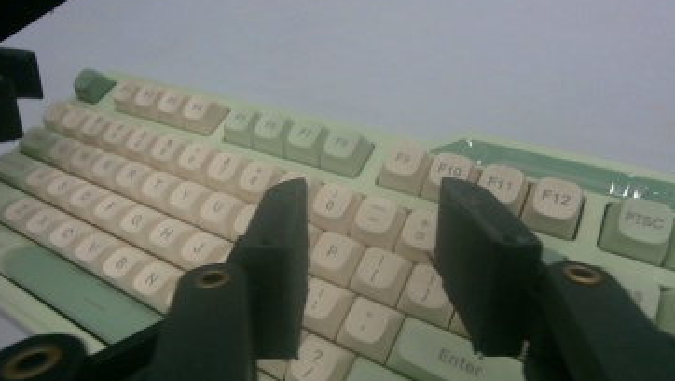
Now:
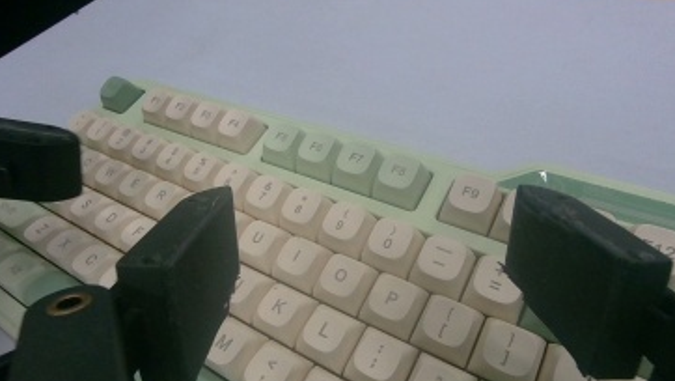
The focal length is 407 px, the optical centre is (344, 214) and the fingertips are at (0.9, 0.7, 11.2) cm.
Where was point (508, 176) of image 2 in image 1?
[438, 144]
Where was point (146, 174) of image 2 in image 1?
[117, 156]
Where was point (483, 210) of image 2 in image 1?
[413, 172]
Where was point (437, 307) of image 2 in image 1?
[370, 256]
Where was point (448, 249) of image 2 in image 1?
[381, 207]
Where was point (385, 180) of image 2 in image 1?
[329, 151]
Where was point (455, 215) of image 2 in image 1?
[390, 179]
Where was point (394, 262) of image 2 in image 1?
[335, 221]
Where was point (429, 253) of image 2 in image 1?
[365, 211]
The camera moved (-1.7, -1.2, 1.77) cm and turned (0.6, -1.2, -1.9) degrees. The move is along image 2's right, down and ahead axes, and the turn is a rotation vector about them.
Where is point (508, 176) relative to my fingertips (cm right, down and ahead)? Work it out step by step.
Match in image 1: (438, 144)
Lens distortion: small
Corrected for the turn = (438, 144) rotated by (-0.6, 1.2, 1.9) degrees = (449, 151)
Shift in x = 449 - 508 = -59 px
Pixels from centre = 449 - 344 = 105 px
Depth = (focal length × move right - pixels from centre × move ahead) / shift = (407 × (-1.7) - 105 × 1.77) / (-59) = (-691.9 - 185.85) / (-59) = -877.75 / (-59) = 14.9 cm
Right of the camera = (x - centre x) × depth / focal length = (508 - 344) × 14.9 / 407 = 6.0 cm
Down from the camera = (y - centre y) × depth / focal length = (176 - 214) × 14.9 / 407 = -1.4 cm
From the fingertips = (right, down, depth) - fingertips = (6.0, -1.4, 14.9) - (0.9, 0.7, 11.2) = (5.1, -2.1, 3.7) cm
Between the fingers? no
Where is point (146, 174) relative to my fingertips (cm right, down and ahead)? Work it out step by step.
Match in image 1: (117, 156)
Lens distortion: small
Corrected for the turn = (117, 156) rotated by (-0.6, 1.2, 1.9) degrees = (130, 154)
Shift in y = 154 - 174 = -20 px
Pixels from centre = 154 - 214 = -60 px
Depth = (focal length × move down - pixels from centre × move ahead) / shift = (407 × (-1.2) - (-60) × 1.77) / (-20) = (-488.4 - (-106.2)) / (-20) = -382.2 / (-20) = 19.1 cm
Right of the camera = (x - centre x) × depth / focal length = (146 - 344) × 19.1 / 407 = -9.3 cm
Down from the camera = (y - centre y) × depth / focal length = (174 - 214) × 19.1 / 407 = -1.9 cm
From the fingertips = (right, down, depth) - fingertips = (-9.3, -1.9, 19.1) - (0.9, 0.7, 11.2) = (-10.2, -2.6, 7.9) cm
Between the fingers? no
